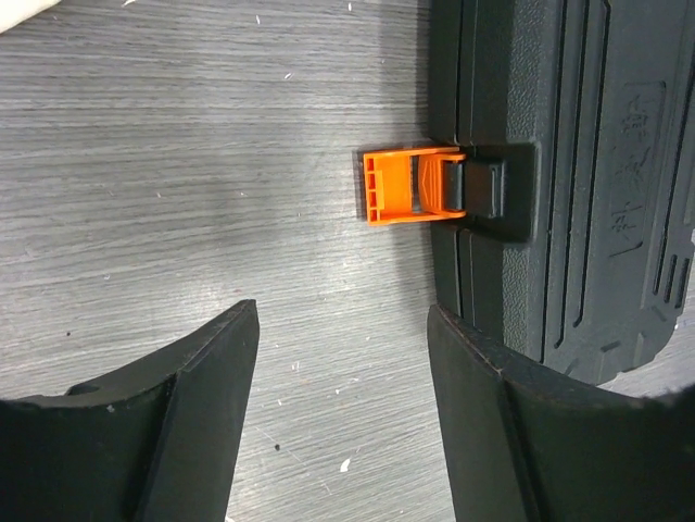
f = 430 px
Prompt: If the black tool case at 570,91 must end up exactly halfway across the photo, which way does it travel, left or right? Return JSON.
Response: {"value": "left"}

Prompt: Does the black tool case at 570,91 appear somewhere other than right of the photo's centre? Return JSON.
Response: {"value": "no"}

